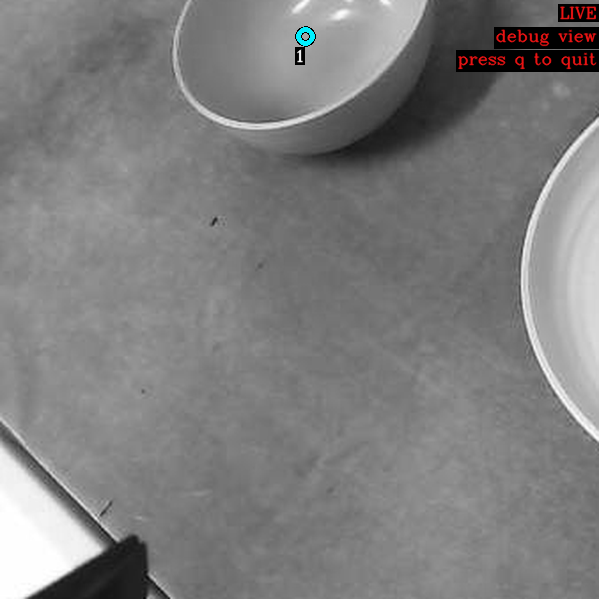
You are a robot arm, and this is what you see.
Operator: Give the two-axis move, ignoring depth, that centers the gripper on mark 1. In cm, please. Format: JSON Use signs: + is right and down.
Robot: {"right_cm": -4.3, "down_cm": -8.3}
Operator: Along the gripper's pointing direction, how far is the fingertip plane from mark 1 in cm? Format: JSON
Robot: {"answer_cm": 38.5}
